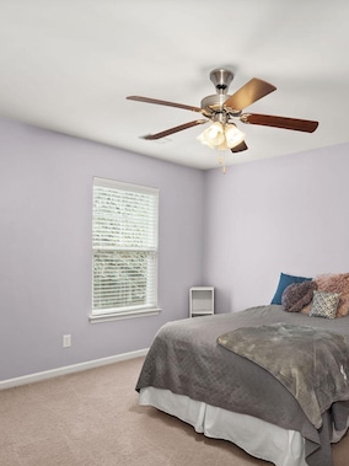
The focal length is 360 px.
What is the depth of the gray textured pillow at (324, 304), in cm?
338.1
